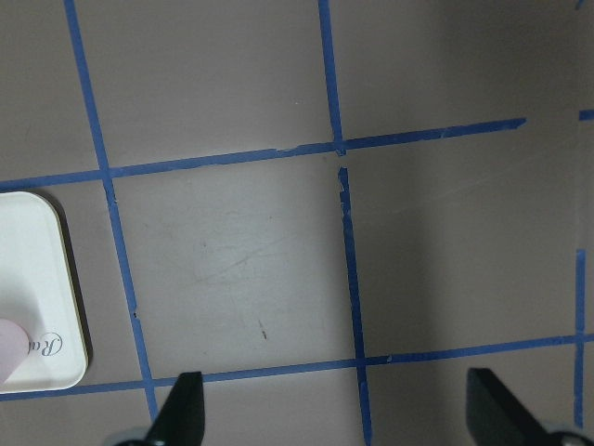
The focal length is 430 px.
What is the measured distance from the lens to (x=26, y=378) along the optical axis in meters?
0.49

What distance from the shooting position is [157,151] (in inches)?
17.17

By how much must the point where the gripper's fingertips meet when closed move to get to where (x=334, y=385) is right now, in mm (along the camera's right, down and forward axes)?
(27, 124, 327)

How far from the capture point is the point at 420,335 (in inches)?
18.64

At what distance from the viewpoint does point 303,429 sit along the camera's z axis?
0.50 m

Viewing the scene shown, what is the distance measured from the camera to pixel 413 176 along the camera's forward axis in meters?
0.44

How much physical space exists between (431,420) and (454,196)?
0.26m

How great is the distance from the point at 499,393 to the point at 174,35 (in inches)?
16.10

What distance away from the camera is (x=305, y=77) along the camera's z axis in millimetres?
419

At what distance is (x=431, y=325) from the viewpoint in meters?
0.47

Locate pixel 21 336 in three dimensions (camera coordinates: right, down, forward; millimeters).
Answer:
(-302, 122, 467)

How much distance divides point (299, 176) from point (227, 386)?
253 millimetres

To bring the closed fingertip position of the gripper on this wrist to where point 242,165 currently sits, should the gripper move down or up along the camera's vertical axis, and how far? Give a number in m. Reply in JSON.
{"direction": "up", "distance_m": 0.117}

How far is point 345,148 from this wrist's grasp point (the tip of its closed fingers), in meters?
0.31

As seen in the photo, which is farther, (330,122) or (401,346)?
(401,346)

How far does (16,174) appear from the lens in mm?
442

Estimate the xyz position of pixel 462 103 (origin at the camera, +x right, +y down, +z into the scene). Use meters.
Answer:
(0.160, -0.119, 0.422)

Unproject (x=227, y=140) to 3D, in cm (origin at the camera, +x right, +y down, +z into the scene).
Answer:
(-7.2, -8.4, 43.3)

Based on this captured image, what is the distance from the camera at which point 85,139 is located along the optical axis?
43.4cm

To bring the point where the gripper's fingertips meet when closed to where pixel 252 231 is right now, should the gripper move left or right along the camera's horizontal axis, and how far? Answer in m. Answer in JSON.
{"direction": "left", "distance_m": 0.061}

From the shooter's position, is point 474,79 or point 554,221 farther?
point 554,221

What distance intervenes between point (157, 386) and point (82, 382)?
8.6cm

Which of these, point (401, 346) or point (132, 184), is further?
point (401, 346)

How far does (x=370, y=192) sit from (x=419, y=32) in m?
0.16

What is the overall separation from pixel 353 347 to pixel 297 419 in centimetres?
11.0
